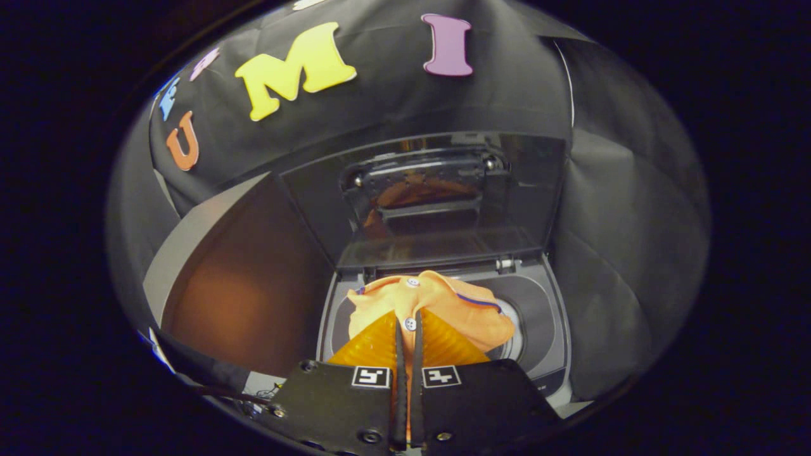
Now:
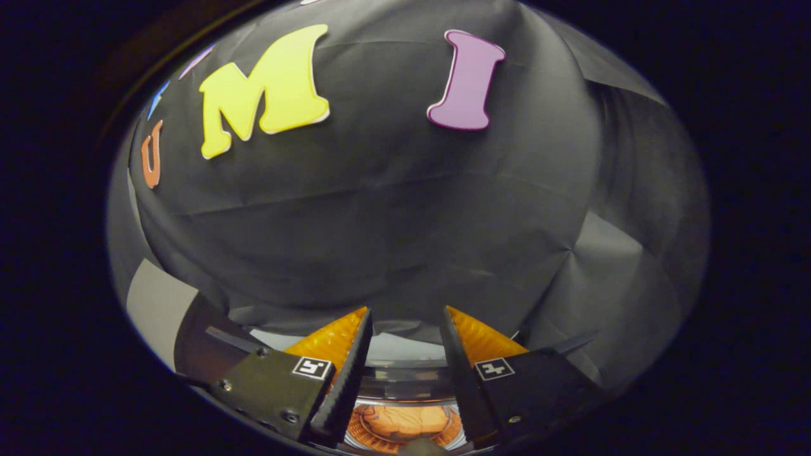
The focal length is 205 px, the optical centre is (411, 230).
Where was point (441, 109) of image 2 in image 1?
[433, 64]
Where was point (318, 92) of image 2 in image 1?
[345, 63]
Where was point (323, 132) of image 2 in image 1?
[352, 87]
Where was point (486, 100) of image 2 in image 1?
[466, 55]
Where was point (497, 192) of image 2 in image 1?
[491, 117]
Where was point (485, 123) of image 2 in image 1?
[470, 70]
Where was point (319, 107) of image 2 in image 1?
[348, 71]
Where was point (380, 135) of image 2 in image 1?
[395, 84]
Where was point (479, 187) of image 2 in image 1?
[476, 113]
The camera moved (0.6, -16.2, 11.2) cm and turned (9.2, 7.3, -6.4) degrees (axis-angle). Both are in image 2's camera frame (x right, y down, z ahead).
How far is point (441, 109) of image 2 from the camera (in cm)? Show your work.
In image 1: (433, 64)
Lens distortion: too large to triangulate
Depth by eye: about 29.1 cm
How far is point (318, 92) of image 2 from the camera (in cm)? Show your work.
In image 1: (345, 63)
Lens distortion: too large to triangulate
Depth by eye: about 24.1 cm
